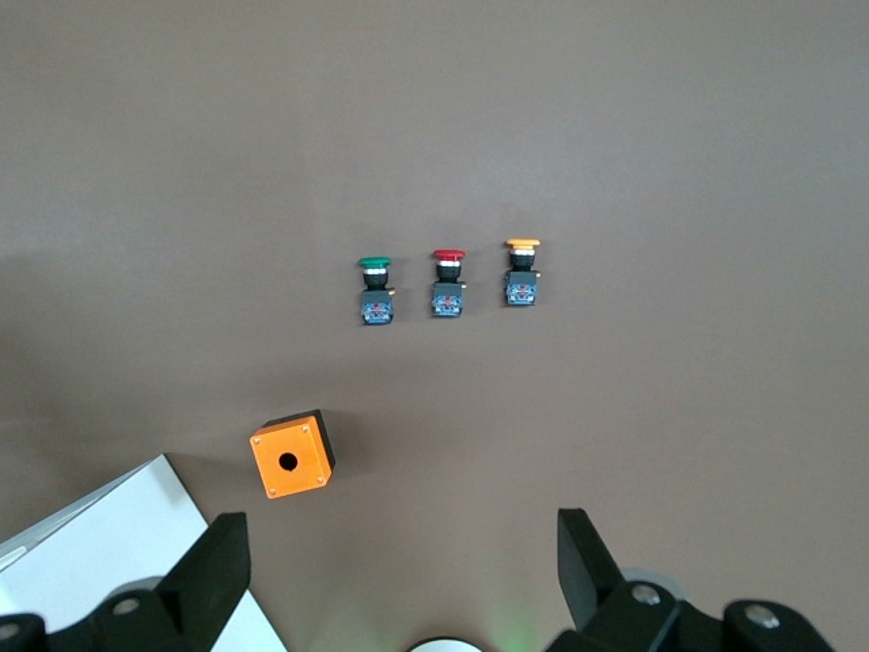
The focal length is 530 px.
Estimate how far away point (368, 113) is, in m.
0.621
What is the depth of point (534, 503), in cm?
68.6
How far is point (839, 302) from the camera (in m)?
0.652
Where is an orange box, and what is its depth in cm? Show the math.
Position in the image: (293, 455)
Edges: (256, 465), (328, 444)
Size in the image = sqrt((328 - 256)^2 + (465 - 444)^2) = 75 px
True size: about 8.5 cm
Distance = focal length * true size / size in the image = 530 * 8.5 / 75 = 60.1 cm
